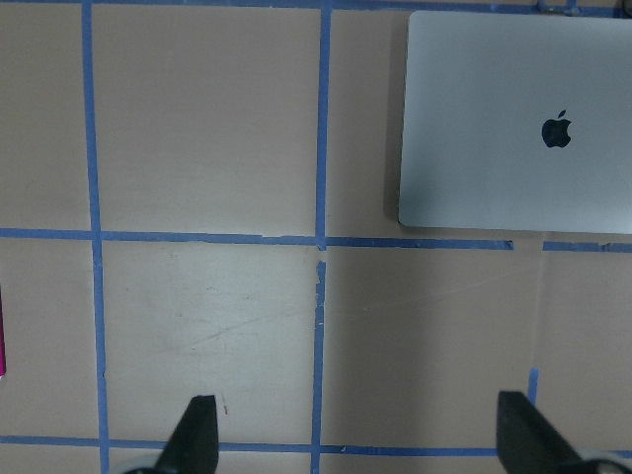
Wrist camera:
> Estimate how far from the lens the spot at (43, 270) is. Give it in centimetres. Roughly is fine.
roughly 50 cm
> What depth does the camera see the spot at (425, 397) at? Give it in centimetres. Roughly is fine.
roughly 52 cm
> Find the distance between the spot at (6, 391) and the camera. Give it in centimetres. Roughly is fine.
roughly 51 cm
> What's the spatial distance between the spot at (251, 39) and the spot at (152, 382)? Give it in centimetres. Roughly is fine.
roughly 38 cm
